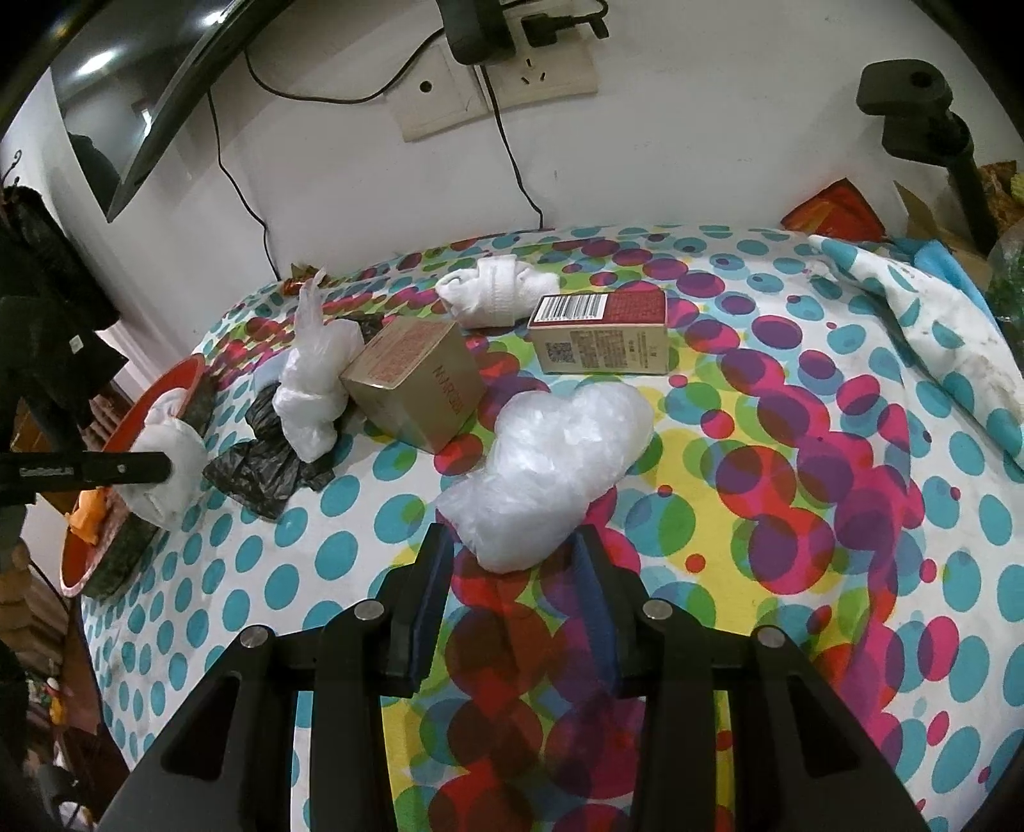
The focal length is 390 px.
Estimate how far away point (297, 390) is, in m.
0.16
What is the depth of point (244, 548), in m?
0.18
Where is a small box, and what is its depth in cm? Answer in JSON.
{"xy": [417, 383], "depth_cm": 15.4}
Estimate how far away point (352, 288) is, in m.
0.36
